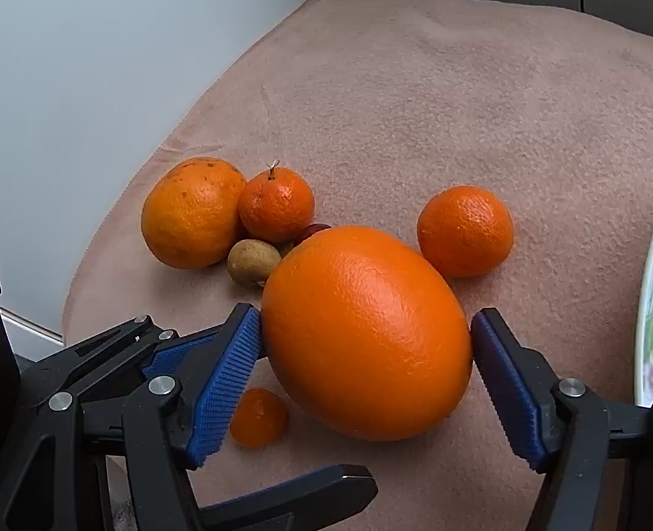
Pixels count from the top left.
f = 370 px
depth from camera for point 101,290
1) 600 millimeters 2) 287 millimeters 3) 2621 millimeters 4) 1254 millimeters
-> 2)
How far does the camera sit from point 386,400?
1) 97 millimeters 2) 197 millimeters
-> 1)
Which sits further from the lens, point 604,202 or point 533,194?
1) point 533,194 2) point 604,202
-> 1)
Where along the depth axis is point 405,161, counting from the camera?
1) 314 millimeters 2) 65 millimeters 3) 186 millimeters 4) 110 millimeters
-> 3)
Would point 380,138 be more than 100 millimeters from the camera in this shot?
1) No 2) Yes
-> 2)
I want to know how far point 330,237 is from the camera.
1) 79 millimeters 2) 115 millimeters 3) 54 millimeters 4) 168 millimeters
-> 2)
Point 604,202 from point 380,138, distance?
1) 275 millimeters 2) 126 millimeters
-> 2)
